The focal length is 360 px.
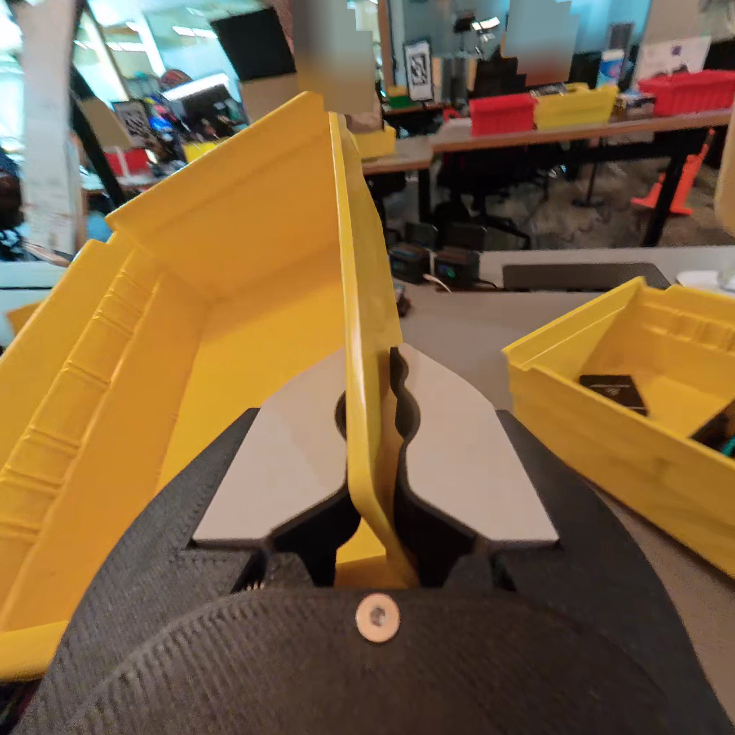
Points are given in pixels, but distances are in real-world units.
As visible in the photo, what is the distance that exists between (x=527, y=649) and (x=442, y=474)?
3.3 cm

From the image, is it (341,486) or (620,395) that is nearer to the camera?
(341,486)

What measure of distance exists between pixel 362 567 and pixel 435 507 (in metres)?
0.068

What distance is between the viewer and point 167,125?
176.3 centimetres

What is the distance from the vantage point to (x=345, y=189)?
15.7 cm

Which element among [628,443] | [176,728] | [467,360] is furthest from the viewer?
[467,360]

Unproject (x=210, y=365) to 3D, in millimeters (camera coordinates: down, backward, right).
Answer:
(-1, -297, -125)

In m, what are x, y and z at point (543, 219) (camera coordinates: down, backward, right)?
(-1.176, -2.837, 1.418)

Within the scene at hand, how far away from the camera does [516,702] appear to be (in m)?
0.041

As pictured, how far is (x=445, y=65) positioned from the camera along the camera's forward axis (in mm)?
2792

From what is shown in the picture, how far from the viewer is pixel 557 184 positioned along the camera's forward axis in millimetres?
3539

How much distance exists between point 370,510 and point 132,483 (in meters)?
0.220

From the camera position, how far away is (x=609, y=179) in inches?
135.66

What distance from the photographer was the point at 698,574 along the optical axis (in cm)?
25.3

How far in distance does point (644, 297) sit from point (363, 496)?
1.460 feet

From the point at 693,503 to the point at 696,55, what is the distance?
234.7cm

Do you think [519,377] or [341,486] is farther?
[519,377]

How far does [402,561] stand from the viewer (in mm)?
96

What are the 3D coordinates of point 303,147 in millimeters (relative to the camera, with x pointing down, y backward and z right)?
(-162, -272, -46)

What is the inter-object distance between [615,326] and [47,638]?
1.652 feet

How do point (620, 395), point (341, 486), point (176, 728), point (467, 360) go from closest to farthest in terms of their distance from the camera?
point (176, 728)
point (341, 486)
point (620, 395)
point (467, 360)

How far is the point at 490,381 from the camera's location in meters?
0.445
